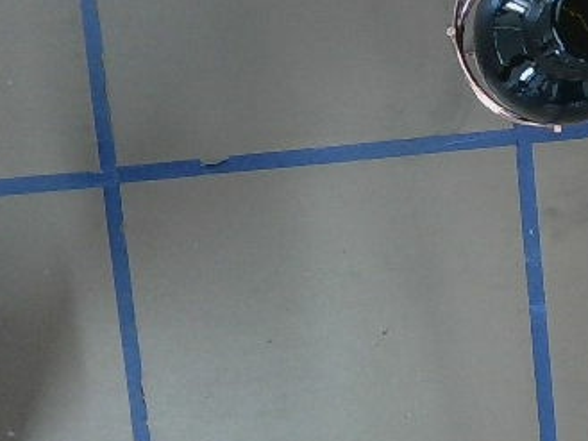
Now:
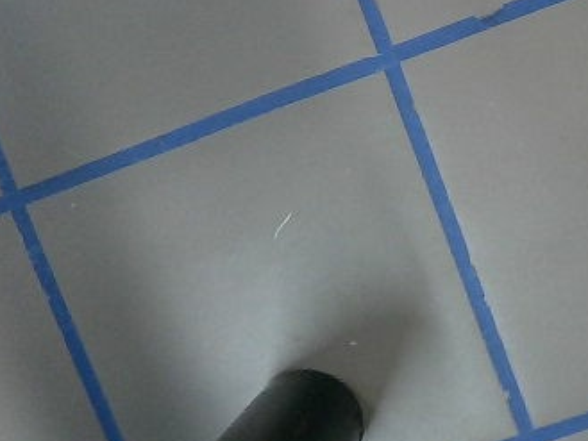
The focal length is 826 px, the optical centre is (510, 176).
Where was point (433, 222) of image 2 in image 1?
[114, 338]
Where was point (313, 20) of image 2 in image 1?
[47, 123]
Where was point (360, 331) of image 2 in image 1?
[19, 423]
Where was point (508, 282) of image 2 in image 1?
[172, 412]
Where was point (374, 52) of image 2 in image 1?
[98, 169]
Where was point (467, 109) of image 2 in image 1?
[172, 242]
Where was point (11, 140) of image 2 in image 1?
out of view
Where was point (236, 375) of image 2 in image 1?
out of view
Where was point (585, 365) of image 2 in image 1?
out of view
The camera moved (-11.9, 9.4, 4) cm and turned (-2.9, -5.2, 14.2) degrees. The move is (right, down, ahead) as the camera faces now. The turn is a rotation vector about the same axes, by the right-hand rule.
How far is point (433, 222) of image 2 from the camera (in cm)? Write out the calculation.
In image 1: (114, 338)
Lens distortion: small
Corrected for the turn = (114, 338) rotated by (2.9, 5.2, -14.2) degrees = (249, 369)
Disparity in x = 249 − 433 = -184 px
Pixels from centre = 249 − 510 = -261 px
Depth = (focal length × move right − pixels from centre × move ahead) ÷ disparity = (826 × (-11.9) − (-261) × 4) ÷ (-184) = (-9829.4 − (-1044)) ÷ (-184) = -8785.4 ÷ (-184) = 47.7 cm
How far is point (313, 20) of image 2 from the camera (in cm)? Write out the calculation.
In image 1: (47, 123)
Lens distortion: small
Corrected for the turn = (47, 123) rotated by (2.9, 5.2, -14.2) degrees = (136, 186)
Disparity in x = 136 − 313 = -177 px
Pixels from centre = 136 − 510 = -374 px
Depth = (focal length × move right − pixels from centre × move ahead) ÷ disparity = (826 × (-11.9) − (-374) × 4) ÷ (-177) = (-9829.4 − (-1496)) ÷ (-177) = -8333.4 ÷ (-177) = 47.1 cm
